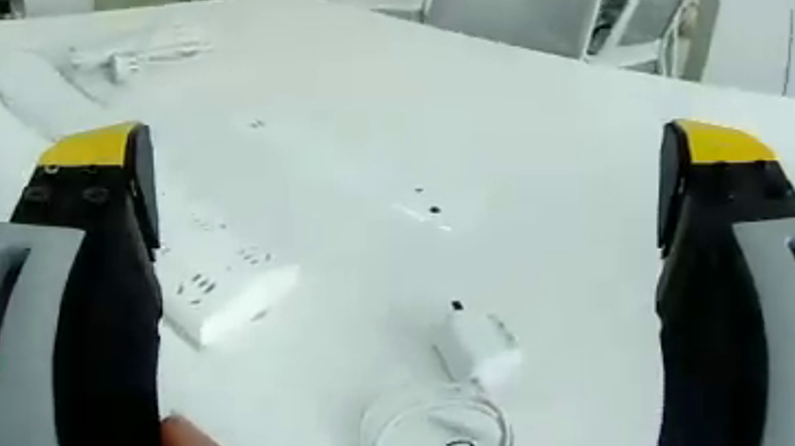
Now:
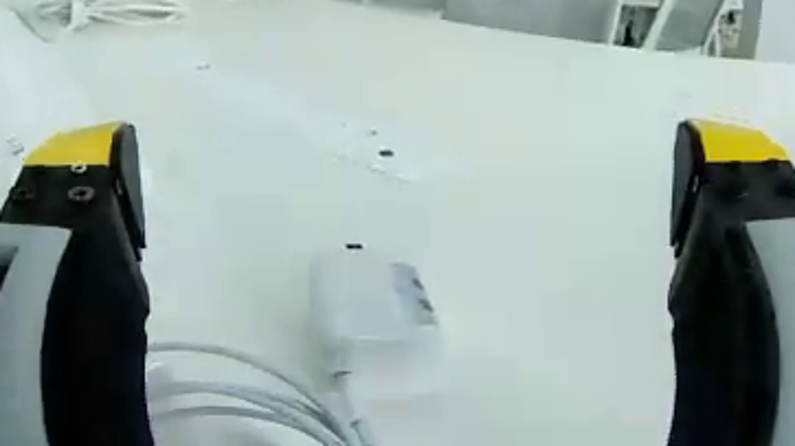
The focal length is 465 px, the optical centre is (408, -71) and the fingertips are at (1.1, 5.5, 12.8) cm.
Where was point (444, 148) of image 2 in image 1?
[473, 191]
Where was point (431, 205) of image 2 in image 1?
[474, 251]
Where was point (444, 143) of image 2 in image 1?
[472, 185]
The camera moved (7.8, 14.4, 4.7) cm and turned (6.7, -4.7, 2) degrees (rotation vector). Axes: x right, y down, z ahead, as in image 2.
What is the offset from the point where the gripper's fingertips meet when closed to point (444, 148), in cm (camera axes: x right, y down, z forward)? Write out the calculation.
Same point in image 1: (473, 191)
Lens distortion: too large to triangulate
Estimated depth: about 31.2 cm
Right of the camera: about 2.6 cm
Down from the camera: about 16.0 cm
Offset = (right, down, depth) - fingertips = (2.6, 16.0, 31.2) - (1.1, 5.5, 12.8) = (1.5, 10.5, 18.4) cm
Between the fingers? no
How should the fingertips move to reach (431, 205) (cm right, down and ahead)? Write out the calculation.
Same point in image 1: (474, 251)
Lens distortion: too large to triangulate
Estimated depth: about 22.7 cm
Right of the camera: about 1.3 cm
Down from the camera: about 15.5 cm
Offset = (right, down, depth) - fingertips = (1.3, 15.5, 22.7) - (1.1, 5.5, 12.8) = (0.2, 10.0, 9.9) cm
Between the fingers? no
